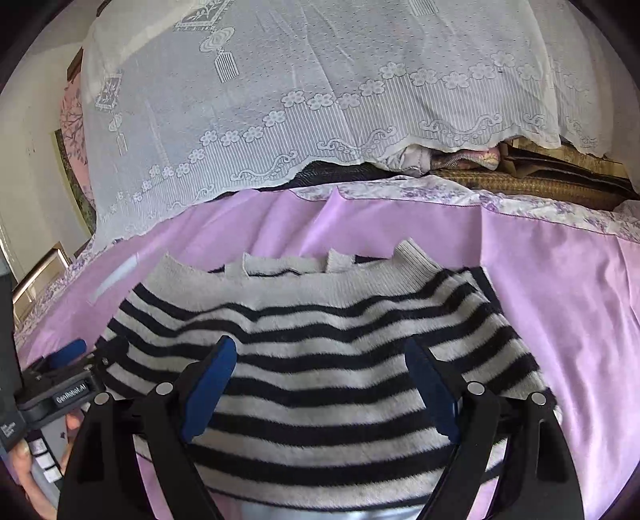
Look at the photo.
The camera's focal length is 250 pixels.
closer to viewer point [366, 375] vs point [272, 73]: Point [366, 375].
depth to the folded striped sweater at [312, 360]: 17 cm.
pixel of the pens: Pens not visible.
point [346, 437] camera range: 12 cm.
